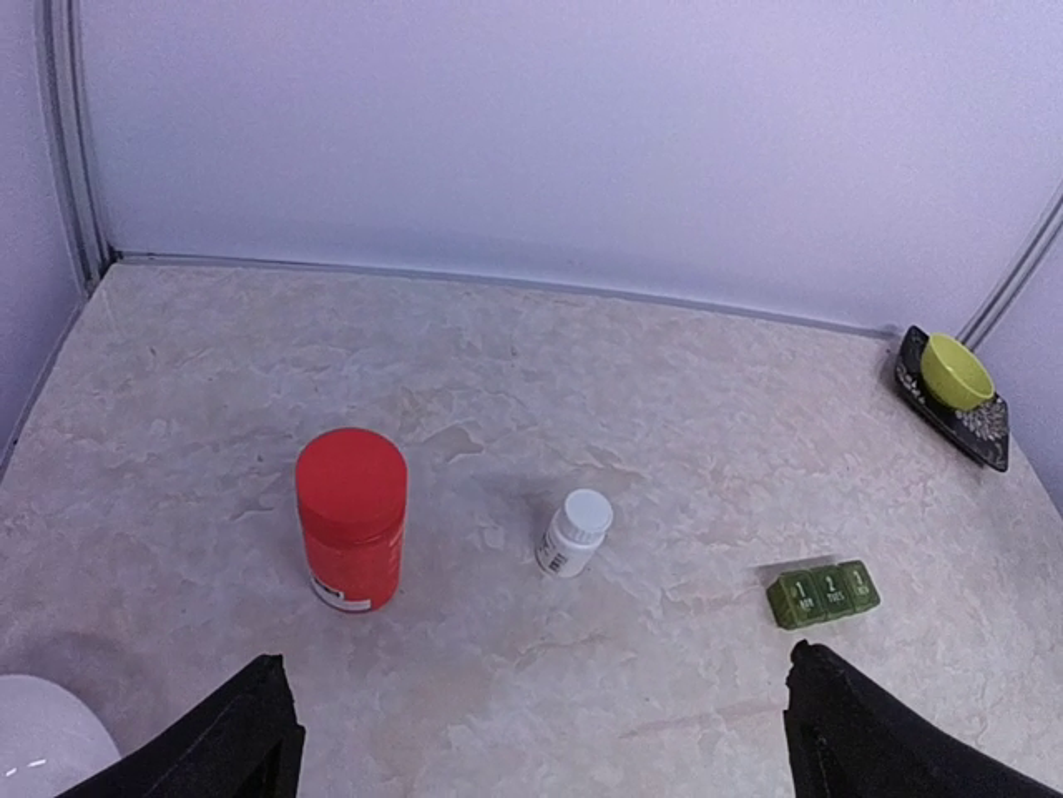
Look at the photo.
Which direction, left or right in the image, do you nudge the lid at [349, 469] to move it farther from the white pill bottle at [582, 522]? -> Left.
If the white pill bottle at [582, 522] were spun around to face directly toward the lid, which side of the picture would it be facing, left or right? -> Left.
